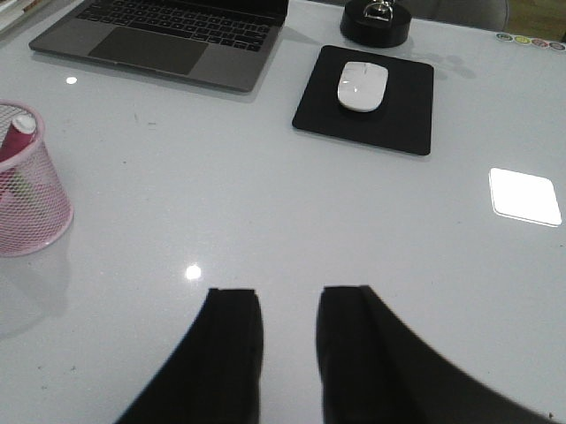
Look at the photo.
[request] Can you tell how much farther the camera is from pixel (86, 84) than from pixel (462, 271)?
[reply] 14.8 centimeters more distance.
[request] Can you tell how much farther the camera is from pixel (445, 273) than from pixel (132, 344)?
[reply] 6.4 centimeters more distance.
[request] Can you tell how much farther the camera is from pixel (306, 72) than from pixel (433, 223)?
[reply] 16.9 centimeters more distance.
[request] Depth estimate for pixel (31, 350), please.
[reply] 31.9 centimeters or so.
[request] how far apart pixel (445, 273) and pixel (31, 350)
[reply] Somewhere around 33.9 centimeters.
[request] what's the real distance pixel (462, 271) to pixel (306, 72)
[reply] About 34.1 centimeters.
